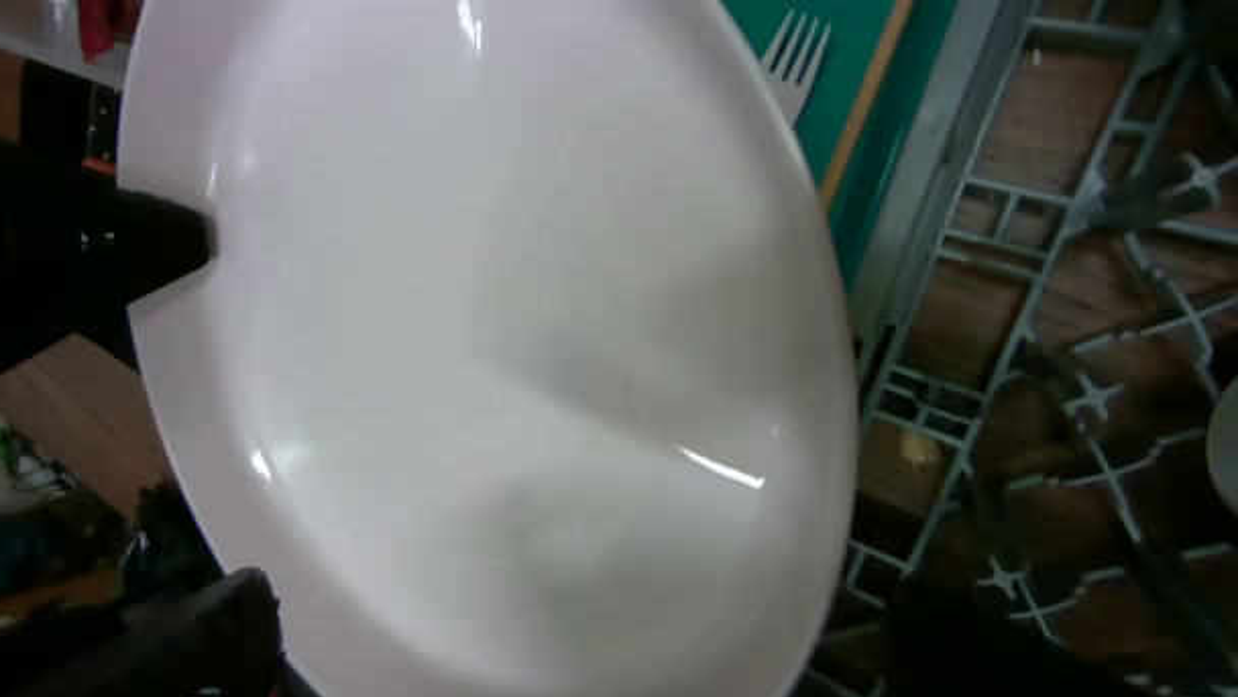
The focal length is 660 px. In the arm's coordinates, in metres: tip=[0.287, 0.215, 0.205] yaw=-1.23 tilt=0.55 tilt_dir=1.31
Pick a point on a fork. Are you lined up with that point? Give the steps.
Fork: pixel (793, 70)
Spot straight below the gripper: (642, 548)
Gap right in the image ≈ -0.010 m, after correcting for the viewing angle (in raw pixels, the point is right of the landing spot)
Gap up in the image ≈ 0.130 m
Image right, in the arm's axes = (cos(yaw), sin(yaw)) = (cos(-1.23), sin(-1.23)) = (0.334, -0.942)
Image up, in the arm's axes = (-sin(yaw), cos(yaw)) = (0.942, 0.334)
Move = gap right × image right + gap up × image up = -0.010 × (0.334, -0.942) + 0.130 × (0.942, 0.334) = (0.119, 0.053) m
Target = tip + move = (0.287, 0.215) + (0.119, 0.053) = (0.406, 0.268) m
Distance to move = √(0.119² + 0.053²) = 0.130 m
Lined up (within 0.02 m)? 0.130 ≥ 0.02, so no
